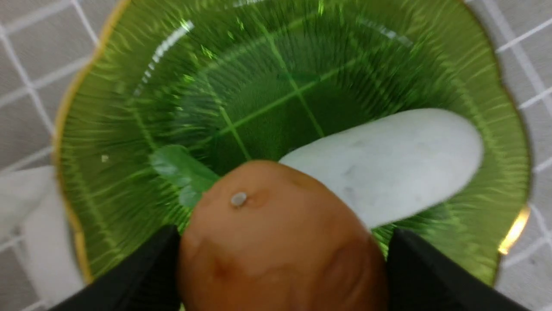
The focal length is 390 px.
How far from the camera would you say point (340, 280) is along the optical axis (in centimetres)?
9.6

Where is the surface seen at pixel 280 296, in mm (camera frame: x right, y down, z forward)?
(1, 31, 89)

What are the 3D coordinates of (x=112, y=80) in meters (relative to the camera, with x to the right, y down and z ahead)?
(-0.079, -0.039, 0.188)

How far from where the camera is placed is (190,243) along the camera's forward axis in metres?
0.105

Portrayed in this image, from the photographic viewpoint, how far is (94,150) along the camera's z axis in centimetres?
18.5

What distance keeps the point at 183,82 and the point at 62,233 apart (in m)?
0.100

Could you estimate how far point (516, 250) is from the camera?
0.252 metres

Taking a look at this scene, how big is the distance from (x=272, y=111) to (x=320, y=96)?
0.030 m

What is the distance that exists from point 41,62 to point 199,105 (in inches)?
3.45

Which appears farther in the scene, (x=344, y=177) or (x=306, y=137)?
(x=306, y=137)

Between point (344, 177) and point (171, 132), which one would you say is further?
point (171, 132)

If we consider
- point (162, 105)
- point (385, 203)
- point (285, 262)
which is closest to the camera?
point (285, 262)

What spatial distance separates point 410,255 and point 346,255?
0.055ft

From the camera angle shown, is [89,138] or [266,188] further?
[89,138]

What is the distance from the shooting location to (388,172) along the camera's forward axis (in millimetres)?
175

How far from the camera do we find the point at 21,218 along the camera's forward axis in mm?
205

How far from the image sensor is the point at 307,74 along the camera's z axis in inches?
8.96

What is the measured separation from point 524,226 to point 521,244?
1.2cm

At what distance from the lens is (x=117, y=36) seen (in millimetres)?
188

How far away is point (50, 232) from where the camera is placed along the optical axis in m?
0.202

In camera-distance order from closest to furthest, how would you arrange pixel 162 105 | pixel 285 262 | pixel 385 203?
pixel 285 262 → pixel 385 203 → pixel 162 105

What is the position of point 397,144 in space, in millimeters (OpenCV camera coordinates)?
(56, -7, 181)

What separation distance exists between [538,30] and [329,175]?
205 millimetres
